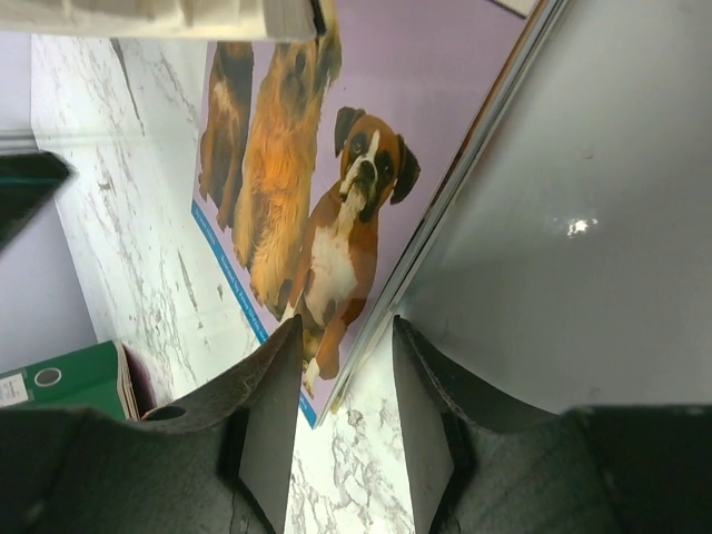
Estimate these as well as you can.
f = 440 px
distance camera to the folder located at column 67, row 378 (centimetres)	58.3
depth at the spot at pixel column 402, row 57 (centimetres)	11.0
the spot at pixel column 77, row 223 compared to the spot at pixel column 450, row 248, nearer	spot at pixel column 450, row 248
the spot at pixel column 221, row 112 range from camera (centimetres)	20.0
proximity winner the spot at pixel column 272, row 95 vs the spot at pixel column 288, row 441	spot at pixel column 288, row 441
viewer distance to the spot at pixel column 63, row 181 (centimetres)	17.5
